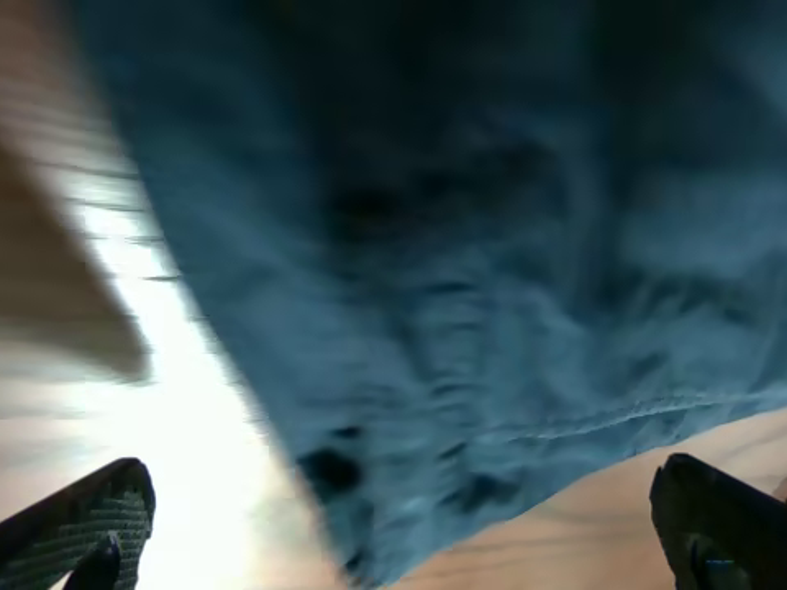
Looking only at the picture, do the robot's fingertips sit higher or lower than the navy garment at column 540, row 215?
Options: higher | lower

lower

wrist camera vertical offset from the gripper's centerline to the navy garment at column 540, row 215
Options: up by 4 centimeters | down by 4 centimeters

up by 4 centimeters

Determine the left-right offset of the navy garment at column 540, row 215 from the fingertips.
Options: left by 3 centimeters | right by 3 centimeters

right by 3 centimeters

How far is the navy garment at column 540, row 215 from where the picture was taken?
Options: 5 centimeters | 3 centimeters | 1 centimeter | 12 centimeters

12 centimeters

